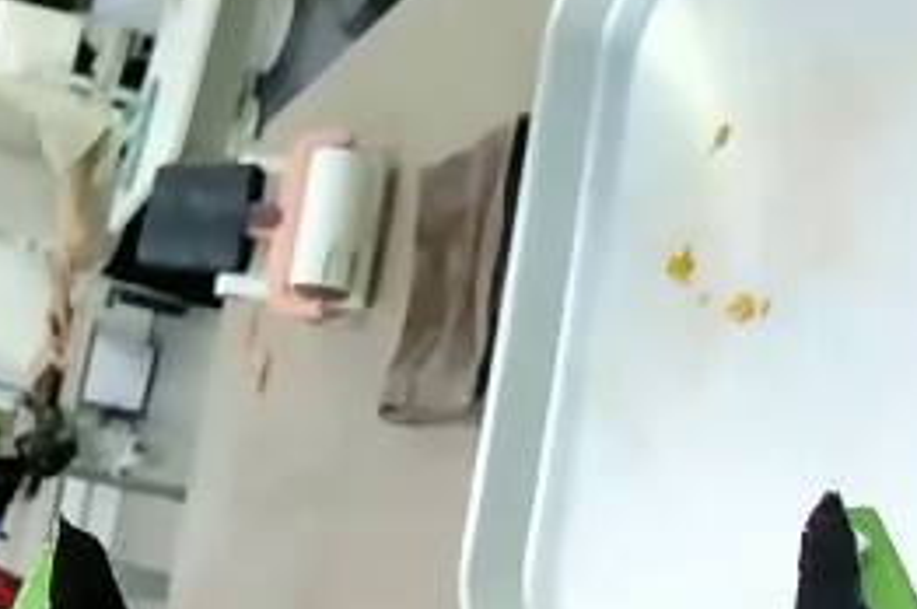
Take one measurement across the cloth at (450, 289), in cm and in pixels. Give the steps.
Physical size ≈ 16.5 cm
Edges: (428, 421), (476, 141)
Size in pixels = √((476 − 428)² + (421 − 141)²) = 284 px
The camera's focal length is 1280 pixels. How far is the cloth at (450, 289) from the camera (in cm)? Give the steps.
Distance from the camera = focal length × physical size / size in pixels = 1280 × 16.5 / 284 = 74.4 cm
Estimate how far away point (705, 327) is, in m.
0.49
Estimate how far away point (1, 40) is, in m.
5.36
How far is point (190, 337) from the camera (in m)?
4.82
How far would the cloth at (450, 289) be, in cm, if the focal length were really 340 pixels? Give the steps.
Distance from the camera = focal length × physical size / size in pixels = 340 × 16.5 / 284 = 19.8 cm
